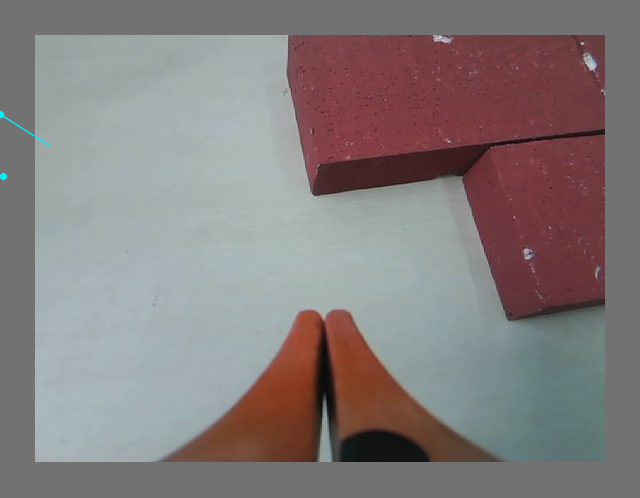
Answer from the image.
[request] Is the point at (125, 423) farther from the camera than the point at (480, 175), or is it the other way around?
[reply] The point at (480, 175).
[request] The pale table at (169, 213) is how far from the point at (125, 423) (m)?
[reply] Roughly 0.141 meters.
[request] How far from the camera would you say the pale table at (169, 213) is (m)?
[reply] Roughly 0.323 meters.
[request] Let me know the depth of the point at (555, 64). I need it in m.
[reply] Roughly 0.355 meters.
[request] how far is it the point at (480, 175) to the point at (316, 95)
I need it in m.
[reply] Roughly 0.138 meters.
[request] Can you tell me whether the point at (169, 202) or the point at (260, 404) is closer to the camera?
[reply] The point at (260, 404).
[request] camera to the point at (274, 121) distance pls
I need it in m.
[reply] Roughly 0.364 meters.
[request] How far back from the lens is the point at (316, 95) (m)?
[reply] Roughly 0.319 meters.
